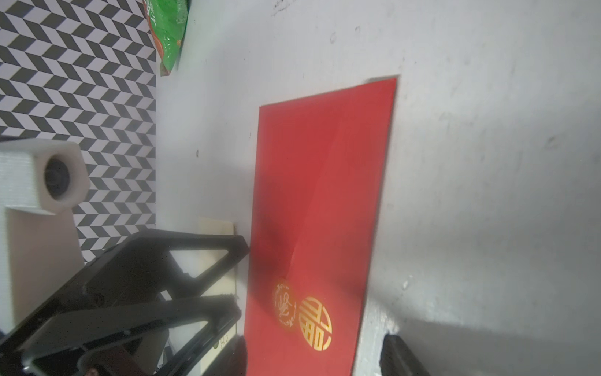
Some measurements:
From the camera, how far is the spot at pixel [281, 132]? 15.2 cm.
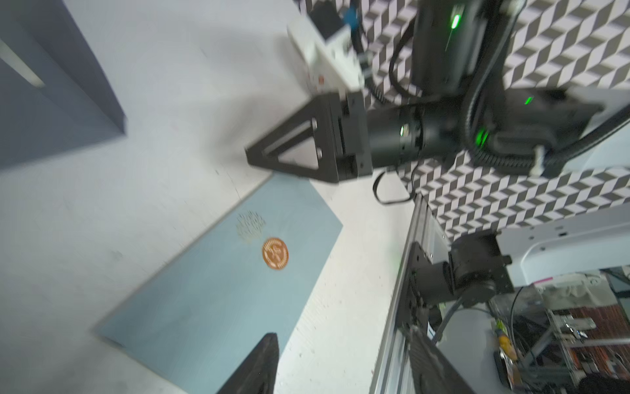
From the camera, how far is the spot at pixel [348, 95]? 17.1 cm.
